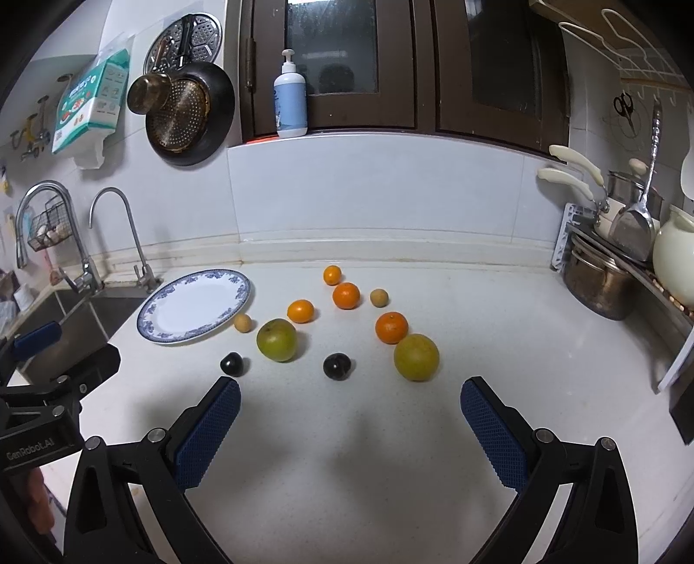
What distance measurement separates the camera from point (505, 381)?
267 mm

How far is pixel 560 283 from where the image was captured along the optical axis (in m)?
0.457

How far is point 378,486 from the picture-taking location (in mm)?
183

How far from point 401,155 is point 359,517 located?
0.514 metres

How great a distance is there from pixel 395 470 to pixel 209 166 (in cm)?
58.2

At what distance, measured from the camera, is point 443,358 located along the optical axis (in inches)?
12.07

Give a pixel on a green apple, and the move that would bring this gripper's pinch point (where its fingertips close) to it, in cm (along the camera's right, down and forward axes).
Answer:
(276, 340), offset (-8.3, 1.0, 15.6)

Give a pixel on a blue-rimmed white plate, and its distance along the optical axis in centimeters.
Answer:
(241, 289), 43.1 centimeters

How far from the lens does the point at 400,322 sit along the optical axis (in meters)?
0.321

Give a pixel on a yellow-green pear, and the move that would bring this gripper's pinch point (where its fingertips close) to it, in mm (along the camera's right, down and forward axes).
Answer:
(417,358), offset (65, 24, 130)

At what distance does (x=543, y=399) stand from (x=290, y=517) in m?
0.290

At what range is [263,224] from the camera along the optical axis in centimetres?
51.2

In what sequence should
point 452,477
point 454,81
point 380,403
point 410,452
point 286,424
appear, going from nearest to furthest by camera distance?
point 452,477
point 410,452
point 286,424
point 380,403
point 454,81

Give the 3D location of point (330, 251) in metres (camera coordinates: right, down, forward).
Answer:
(-0.040, -0.093, 0.524)

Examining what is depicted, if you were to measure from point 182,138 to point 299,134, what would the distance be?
0.765 feet

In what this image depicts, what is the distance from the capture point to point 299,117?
0.406m

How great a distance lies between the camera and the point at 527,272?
491mm

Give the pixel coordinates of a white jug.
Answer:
(672, 255)

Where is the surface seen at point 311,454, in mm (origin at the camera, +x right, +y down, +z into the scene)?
(-35, 140, 210)

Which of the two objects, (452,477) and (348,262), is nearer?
(452,477)

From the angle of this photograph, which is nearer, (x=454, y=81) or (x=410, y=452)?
(x=410, y=452)
